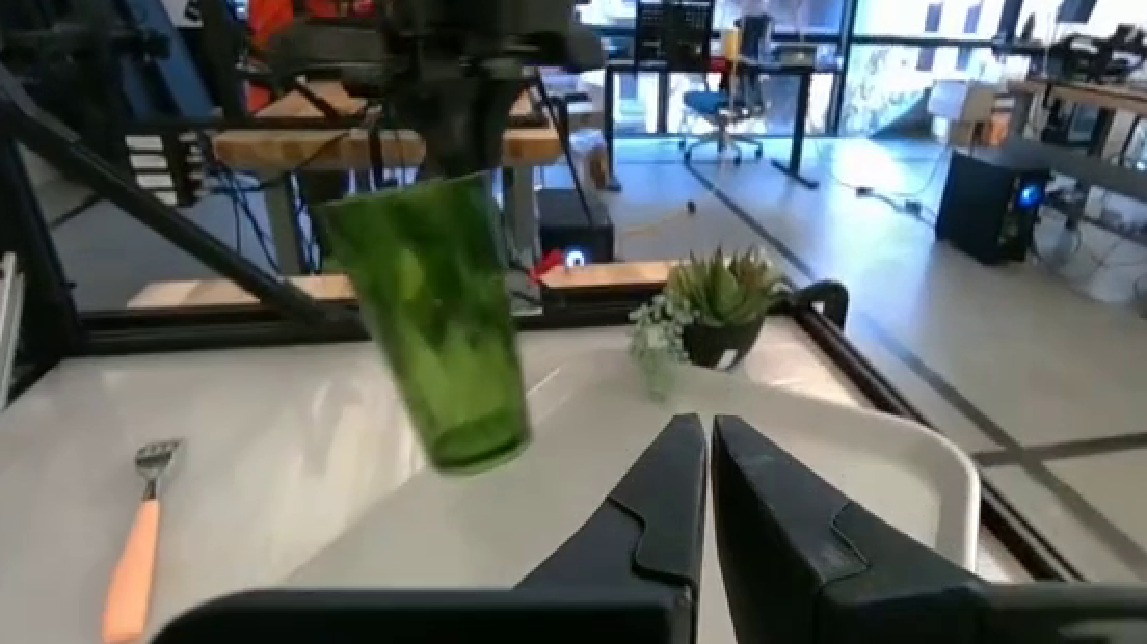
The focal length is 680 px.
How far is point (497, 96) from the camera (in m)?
0.354
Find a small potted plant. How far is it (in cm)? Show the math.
Location: (703, 320)
Edges: (646, 375), (764, 258)
Span in pixels = √((764 - 646)² + (375 - 258)²) = 166 px
Actual span ≈ 15.2 cm
Distance from the camera = focal length × actual span / span in pixels = 680 × 15.2 / 166 = 62.3 cm
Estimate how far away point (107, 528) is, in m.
0.431
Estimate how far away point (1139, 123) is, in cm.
335.7
